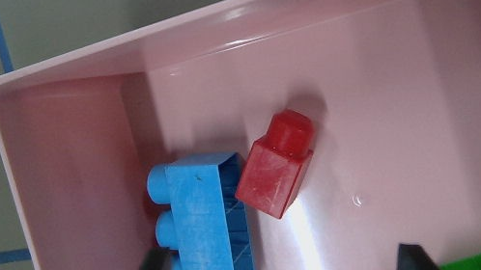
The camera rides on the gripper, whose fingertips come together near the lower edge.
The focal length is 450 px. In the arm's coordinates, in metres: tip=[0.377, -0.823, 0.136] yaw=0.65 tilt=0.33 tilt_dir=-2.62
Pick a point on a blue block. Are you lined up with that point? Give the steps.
Blue block: at (203, 226)
Spot straight below the gripper: (336, 175)
Gap right in the image ~ -0.080 m
Gap up in the image ~ -0.031 m
Image right, in the arm's axes = (cos(yaw), sin(yaw)) = (cos(0.65), sin(0.65)) = (0.796, 0.605)
Image up, in the arm's axes = (-sin(yaw), cos(yaw)) = (-0.605, 0.796)
Move = gap right * image right + gap up * image up = -0.080 * (0.796, 0.605) + (-0.031) * (-0.605, 0.796) = (-0.045, -0.073) m
New position = tip + move = (0.377, -0.823) + (-0.045, -0.073) = (0.332, -0.896) m
Length of the move = sqrt((-0.045)**2 + (-0.073)**2) = 0.086 m
Lined up (within 0.02 m)? 0.086 >= 0.02, so no
